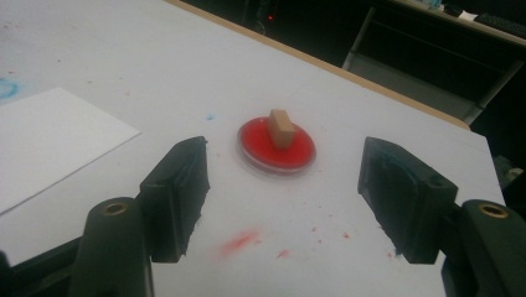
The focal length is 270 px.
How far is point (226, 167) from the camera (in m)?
0.245
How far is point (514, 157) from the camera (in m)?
1.456
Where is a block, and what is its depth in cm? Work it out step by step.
Location: (280, 128)
Endpoints: (275, 109), (288, 148)
Apparent size = sqrt((288 - 275)^2 + (148 - 109)^2) = 41 px
Real size: about 4.0 cm
Distance from the camera = focal length * real size / apparent size = 270 * 4.0 / 41 = 26.3 cm
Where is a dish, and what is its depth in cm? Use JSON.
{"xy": [298, 155], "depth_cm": 25.7}
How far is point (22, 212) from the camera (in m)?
0.173
